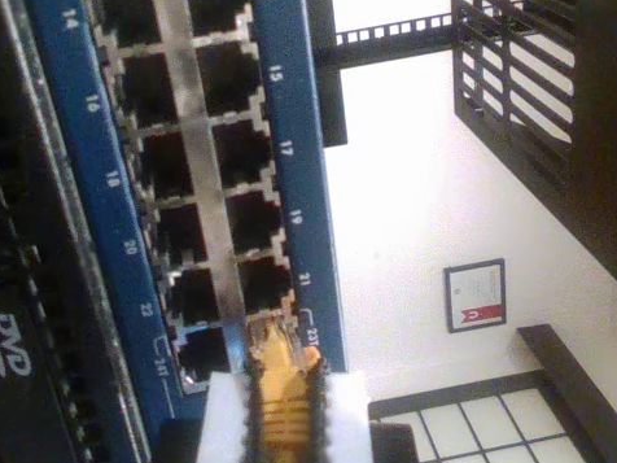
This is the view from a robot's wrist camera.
<question>between the surface at (381, 400) and the surface at (87, 428) which is further from camera
Reply in plain English.</question>
<answer>Of the surface at (381, 400) and the surface at (87, 428), the more distant from the viewpoint is the surface at (381, 400).</answer>
<question>The blue switch at (162, 158): less than 60 mm from camera?</question>
<answer>no</answer>
<question>Camera-to-surface at (275, 403) range? Reply in plain English.</question>
<answer>Judging by eye, the surface at (275, 403) is 124 mm from the camera.</answer>
